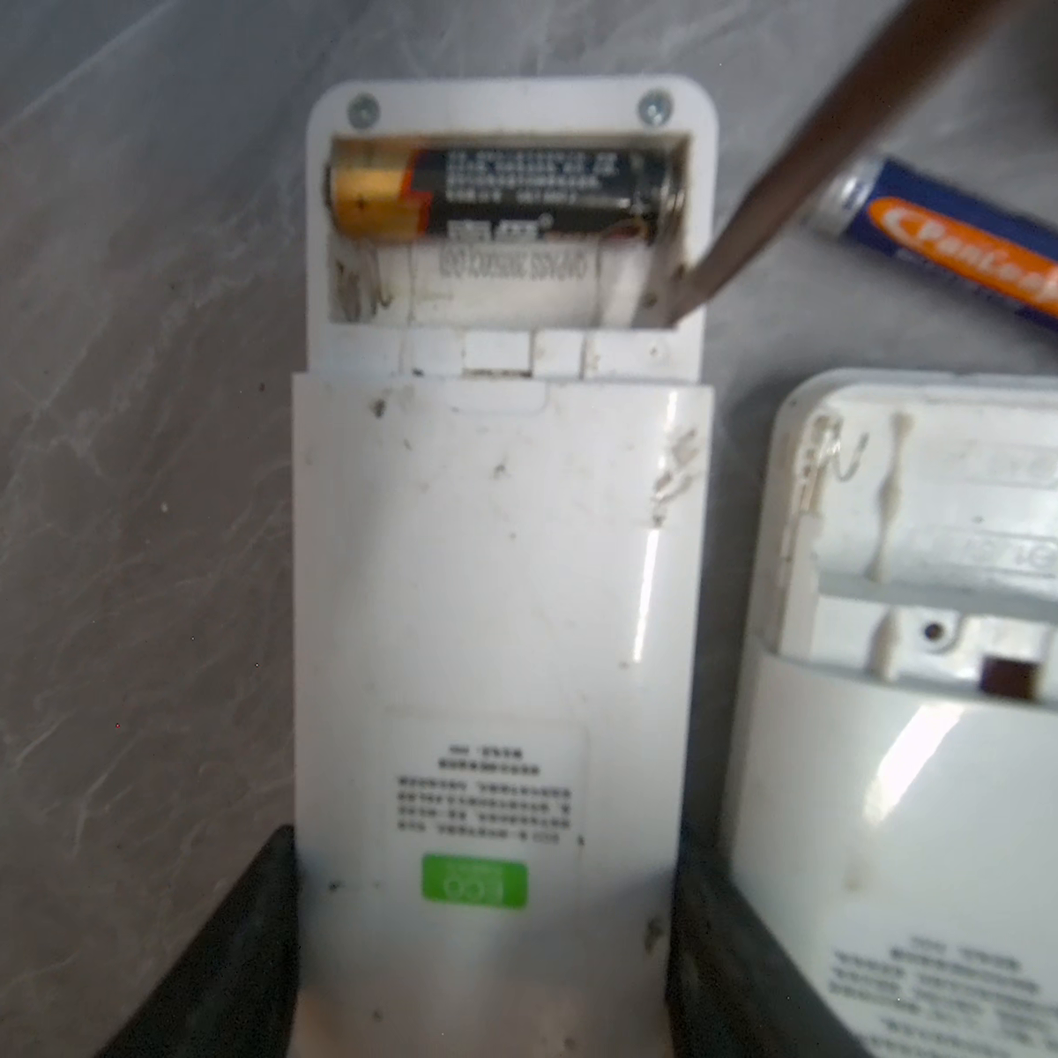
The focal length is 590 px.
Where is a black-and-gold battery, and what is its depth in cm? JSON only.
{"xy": [406, 192], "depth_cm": 7.6}
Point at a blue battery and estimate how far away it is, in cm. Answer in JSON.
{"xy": [1052, 277], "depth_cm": 7.0}
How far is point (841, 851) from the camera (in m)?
0.07
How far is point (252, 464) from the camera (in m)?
0.11
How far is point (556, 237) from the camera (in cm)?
7.8
